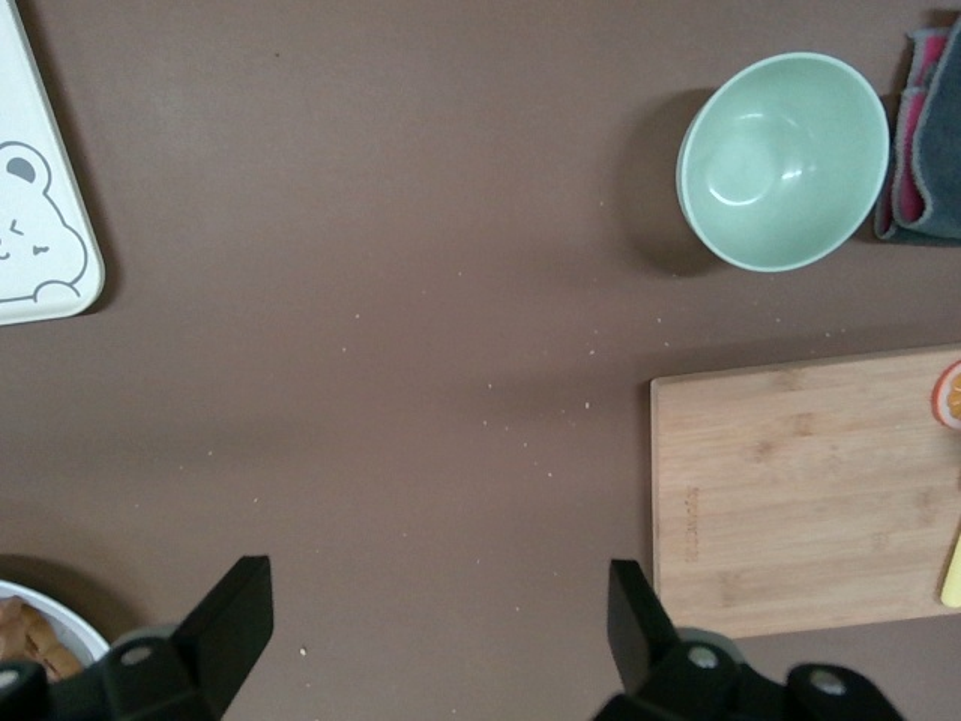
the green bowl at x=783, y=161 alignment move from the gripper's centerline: Right by 20 cm and up by 16 cm.
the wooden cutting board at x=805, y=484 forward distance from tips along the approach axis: 27 cm.
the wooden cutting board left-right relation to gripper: Right.
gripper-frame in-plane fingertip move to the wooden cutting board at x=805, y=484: Right by 26 cm and down by 6 cm.
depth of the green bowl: 36 cm.
